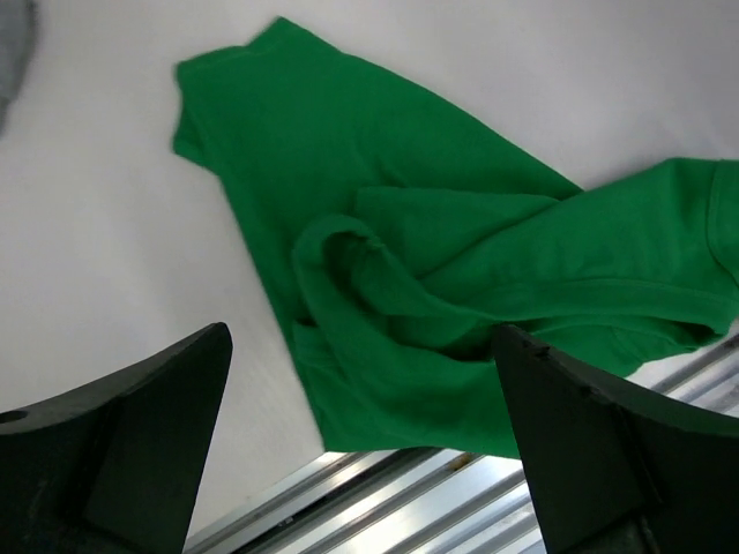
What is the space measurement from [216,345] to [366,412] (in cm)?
15.2

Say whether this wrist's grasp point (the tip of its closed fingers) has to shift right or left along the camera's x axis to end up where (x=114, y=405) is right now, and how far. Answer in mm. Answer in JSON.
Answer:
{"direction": "left", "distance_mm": 46}

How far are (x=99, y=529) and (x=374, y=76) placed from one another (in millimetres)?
266

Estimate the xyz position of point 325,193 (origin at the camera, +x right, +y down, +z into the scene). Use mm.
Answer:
(-29, -54, 278)

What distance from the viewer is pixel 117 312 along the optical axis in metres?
0.295

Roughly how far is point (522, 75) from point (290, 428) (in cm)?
27.7

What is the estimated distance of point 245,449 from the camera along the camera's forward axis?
298mm

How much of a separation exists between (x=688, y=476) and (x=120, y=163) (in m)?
0.328

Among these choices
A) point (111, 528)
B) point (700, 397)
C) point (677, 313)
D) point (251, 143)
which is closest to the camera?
point (111, 528)

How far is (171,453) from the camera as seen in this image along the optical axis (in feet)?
0.350

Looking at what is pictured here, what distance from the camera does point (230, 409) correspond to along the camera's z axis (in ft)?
0.974

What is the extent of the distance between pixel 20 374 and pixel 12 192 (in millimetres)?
121

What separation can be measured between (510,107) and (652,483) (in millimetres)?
268

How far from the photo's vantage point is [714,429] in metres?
0.068

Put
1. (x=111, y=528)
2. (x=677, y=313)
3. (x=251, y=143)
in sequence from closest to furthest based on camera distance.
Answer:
(x=111, y=528)
(x=677, y=313)
(x=251, y=143)

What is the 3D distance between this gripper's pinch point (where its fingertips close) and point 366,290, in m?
0.108

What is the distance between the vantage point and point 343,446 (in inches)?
11.39

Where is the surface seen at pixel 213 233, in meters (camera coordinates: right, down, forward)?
(-0.103, -0.031, 0.294)

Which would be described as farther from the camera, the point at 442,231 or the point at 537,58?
the point at 537,58

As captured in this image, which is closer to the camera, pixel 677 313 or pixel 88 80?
pixel 677 313

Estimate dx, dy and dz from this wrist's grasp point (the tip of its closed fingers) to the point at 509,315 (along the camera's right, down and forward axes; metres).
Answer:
(0.075, -0.001, 0.090)

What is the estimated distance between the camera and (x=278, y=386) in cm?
29.6

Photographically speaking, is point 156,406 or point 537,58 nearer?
point 156,406

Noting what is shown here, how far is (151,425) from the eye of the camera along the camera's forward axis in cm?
9.7

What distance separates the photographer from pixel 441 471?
0.981 ft

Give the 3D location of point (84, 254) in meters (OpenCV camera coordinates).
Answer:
(-0.189, -0.018, 0.294)

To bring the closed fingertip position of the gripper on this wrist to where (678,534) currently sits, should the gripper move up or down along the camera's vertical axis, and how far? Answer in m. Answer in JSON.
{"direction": "down", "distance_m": 0.019}
